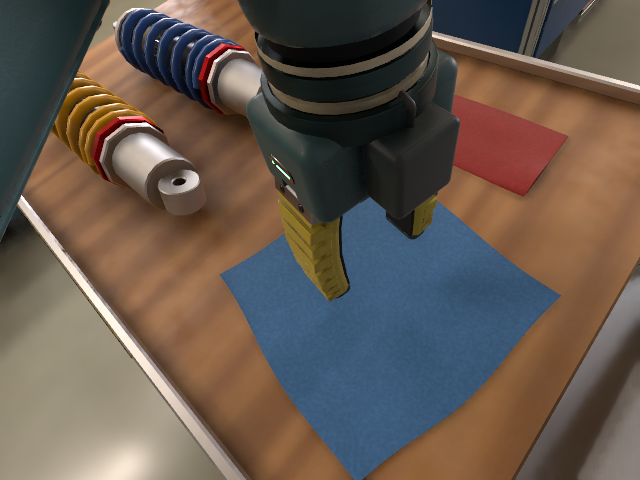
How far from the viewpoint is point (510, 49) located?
4.354 feet

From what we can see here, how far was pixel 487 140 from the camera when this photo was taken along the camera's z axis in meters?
0.37

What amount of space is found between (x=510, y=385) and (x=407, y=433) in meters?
0.08

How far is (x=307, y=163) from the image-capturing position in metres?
0.14

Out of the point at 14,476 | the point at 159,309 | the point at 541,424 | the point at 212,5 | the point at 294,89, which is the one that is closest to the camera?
the point at 294,89

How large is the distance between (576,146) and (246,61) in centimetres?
34.6

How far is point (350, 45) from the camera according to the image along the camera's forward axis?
11.2 centimetres

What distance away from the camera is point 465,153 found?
1.201 ft

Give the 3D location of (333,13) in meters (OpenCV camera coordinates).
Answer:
(0.004, -0.061, 0.100)

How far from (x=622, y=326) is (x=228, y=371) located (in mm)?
382

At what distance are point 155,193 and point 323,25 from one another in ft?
0.95

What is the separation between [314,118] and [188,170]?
0.836 ft

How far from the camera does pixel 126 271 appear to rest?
36.2 cm

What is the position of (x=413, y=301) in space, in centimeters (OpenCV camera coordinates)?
(7.4, 4.9, 29.5)

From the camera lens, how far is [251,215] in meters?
0.37

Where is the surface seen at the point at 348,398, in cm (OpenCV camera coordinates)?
(2.0, 11.3, 26.4)

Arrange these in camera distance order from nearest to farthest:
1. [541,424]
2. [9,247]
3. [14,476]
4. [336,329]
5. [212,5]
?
[541,424], [336,329], [212,5], [14,476], [9,247]

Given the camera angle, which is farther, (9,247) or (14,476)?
(9,247)

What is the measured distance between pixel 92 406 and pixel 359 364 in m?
1.24

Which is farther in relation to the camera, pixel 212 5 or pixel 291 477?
pixel 212 5

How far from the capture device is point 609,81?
0.37 meters

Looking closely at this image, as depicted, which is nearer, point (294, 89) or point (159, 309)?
point (294, 89)

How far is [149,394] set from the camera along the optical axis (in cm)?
115.8
